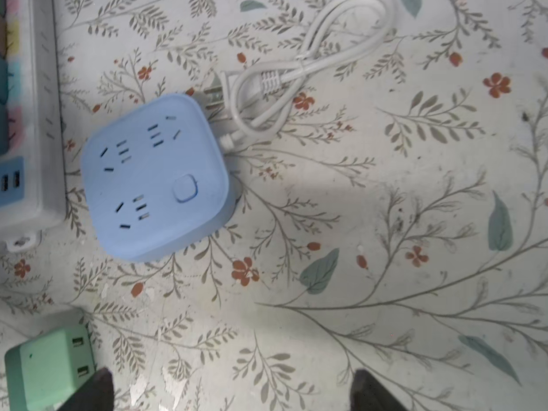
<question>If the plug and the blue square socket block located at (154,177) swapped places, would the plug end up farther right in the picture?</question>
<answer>yes</answer>
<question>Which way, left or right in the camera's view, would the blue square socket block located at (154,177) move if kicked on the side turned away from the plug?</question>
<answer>left</answer>
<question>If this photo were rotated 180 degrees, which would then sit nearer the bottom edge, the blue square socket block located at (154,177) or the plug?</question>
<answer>the blue square socket block</answer>
